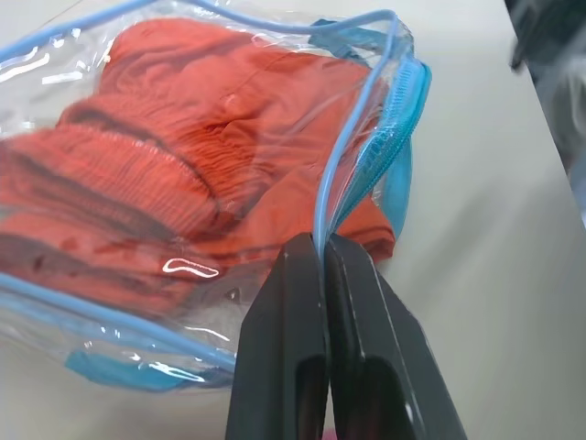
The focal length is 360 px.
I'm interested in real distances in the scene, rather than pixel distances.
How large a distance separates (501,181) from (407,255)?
103 mm

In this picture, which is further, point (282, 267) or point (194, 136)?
point (194, 136)

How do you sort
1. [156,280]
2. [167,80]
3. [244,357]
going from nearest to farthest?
[244,357], [156,280], [167,80]

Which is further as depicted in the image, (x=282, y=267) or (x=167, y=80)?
(x=167, y=80)

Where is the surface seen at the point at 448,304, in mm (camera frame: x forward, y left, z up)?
(177, -76, -41)

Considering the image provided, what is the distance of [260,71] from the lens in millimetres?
214

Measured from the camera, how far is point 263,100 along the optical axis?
205 mm

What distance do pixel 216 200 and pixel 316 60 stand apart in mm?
111

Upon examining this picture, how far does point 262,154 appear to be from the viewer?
7.33 inches

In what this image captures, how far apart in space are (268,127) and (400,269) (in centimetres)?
10.2

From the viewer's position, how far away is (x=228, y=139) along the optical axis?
0.617 feet

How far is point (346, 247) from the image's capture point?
8.2 centimetres

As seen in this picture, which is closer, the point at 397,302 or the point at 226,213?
the point at 397,302

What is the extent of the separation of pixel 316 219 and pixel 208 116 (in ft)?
0.416

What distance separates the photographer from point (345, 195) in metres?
0.098

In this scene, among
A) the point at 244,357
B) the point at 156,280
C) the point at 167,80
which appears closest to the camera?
the point at 244,357

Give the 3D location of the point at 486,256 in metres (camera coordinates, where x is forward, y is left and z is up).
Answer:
(0.199, -0.108, -0.019)

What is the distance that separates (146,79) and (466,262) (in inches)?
8.08

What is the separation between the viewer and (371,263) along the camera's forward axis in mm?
76

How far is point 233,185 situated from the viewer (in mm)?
172

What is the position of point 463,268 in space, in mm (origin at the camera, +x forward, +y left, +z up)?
(191, -91, -25)

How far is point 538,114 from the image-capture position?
303 millimetres

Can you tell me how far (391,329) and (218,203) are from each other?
11.9 centimetres
